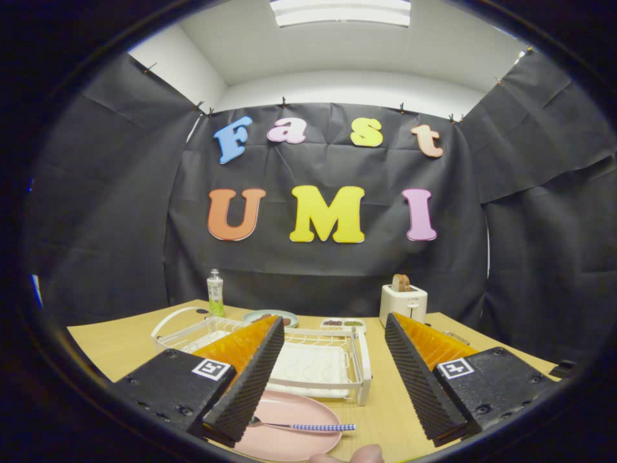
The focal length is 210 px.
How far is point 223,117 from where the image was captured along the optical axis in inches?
44.64

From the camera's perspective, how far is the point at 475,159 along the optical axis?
87.7cm

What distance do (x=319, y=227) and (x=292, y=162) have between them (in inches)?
16.89

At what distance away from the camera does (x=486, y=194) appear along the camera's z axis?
2.681 ft

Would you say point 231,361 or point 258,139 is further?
point 258,139

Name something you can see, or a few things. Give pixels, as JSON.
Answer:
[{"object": "bench", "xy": [112, 341]}]

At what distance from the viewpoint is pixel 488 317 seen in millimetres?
686

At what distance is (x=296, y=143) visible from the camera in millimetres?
1060

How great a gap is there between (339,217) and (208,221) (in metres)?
0.677

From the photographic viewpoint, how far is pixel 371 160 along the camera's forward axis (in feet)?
3.375

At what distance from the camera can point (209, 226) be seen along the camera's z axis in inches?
39.08

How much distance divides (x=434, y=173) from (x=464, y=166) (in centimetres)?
25.7

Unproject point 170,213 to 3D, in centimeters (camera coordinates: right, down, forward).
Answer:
(-79.5, -12.3, 98.2)

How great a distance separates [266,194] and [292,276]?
477mm

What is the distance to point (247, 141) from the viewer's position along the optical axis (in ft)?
3.541

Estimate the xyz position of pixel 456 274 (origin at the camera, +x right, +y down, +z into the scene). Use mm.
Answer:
(758, 258, 849)

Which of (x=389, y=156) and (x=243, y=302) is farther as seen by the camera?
(x=389, y=156)

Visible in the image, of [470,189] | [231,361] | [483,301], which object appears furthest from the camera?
[470,189]
